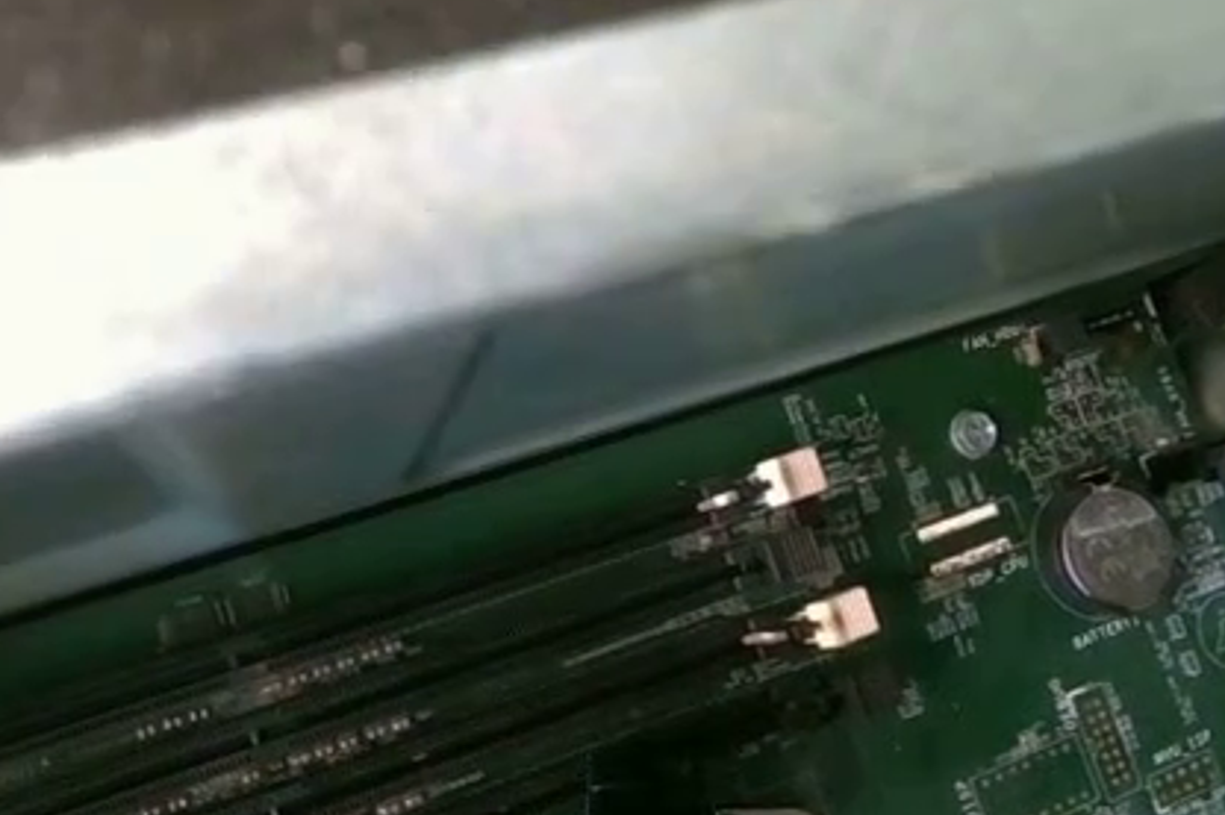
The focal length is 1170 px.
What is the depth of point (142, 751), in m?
0.151
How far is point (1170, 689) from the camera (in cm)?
18.7
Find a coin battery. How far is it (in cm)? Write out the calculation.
Location: (1102, 545)
Endpoints: (1114, 483), (1114, 613)
Apparent size = 613 - 483 = 130 px
Physical size ≈ 2.0 cm
Depth = focal length × physical size / apparent size = 1170 × 2.0 / 130 = 18.0 cm
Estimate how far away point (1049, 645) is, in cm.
18.4
